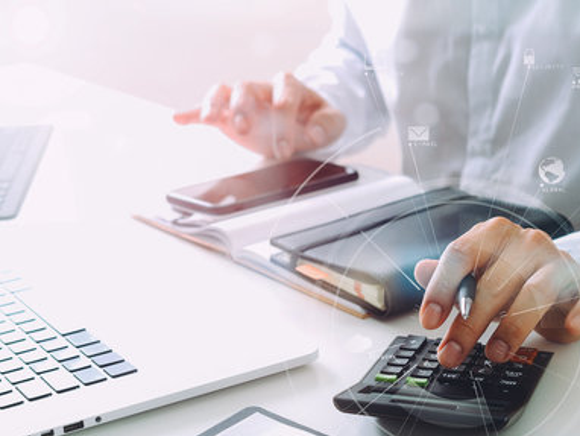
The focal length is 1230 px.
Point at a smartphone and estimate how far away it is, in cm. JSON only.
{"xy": [260, 186], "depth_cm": 105.8}
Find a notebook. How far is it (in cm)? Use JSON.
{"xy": [395, 245], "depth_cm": 79.0}
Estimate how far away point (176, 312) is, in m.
0.841
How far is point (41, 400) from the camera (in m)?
0.723
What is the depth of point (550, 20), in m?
0.776
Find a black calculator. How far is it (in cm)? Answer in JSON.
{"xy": [445, 386], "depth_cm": 69.8}
